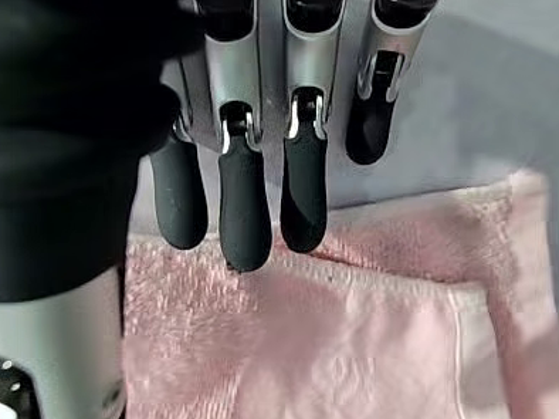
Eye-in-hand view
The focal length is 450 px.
Is the spot at (531,215) out past 300 millimetres from the camera? Answer: no
How far off is the spot at (182,185) from whoever took this picture? (Unit: millimetres) Just the number. Answer: 131
camera to the spot at (19,271) distance pls
(Unit: millimetres) Just the number. Answer: 60
